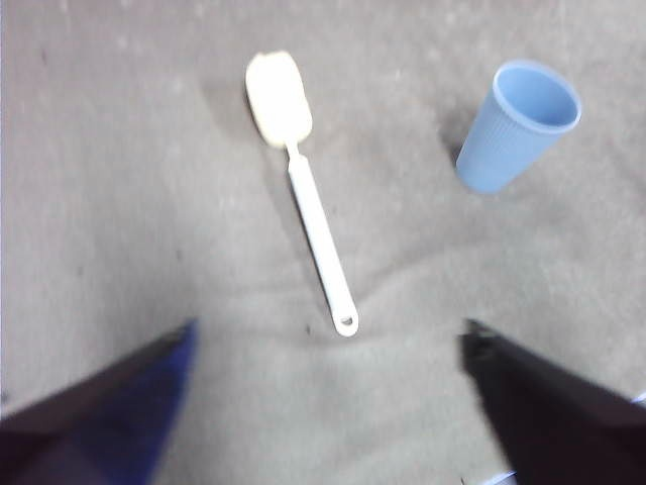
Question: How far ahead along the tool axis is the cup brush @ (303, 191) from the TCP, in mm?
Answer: 289 millimetres

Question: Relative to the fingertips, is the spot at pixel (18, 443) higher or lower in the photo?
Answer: lower

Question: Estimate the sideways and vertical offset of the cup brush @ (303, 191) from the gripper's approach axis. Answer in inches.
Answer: left 1.0 inches; down 1.2 inches

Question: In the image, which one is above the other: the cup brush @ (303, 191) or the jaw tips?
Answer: the cup brush @ (303, 191)

